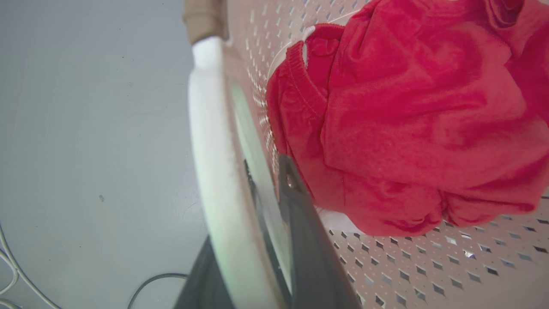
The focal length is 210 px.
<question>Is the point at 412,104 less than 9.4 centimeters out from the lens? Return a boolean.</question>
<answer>False</answer>
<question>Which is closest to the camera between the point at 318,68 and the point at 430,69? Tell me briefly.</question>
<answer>Closer: the point at 430,69</answer>
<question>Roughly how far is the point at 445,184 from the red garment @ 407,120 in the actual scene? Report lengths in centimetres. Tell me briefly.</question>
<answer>approx 5.1 centimeters</answer>
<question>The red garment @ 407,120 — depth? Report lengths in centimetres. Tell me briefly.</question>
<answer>Maybe 15.2 centimeters.</answer>
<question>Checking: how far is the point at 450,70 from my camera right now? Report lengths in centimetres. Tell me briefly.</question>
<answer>14.8 centimeters.</answer>
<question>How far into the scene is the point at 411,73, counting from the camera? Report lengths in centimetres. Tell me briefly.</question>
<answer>The depth is 15.0 centimeters.</answer>
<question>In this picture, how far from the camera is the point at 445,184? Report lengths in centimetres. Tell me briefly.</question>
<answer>Roughly 14.2 centimeters.</answer>
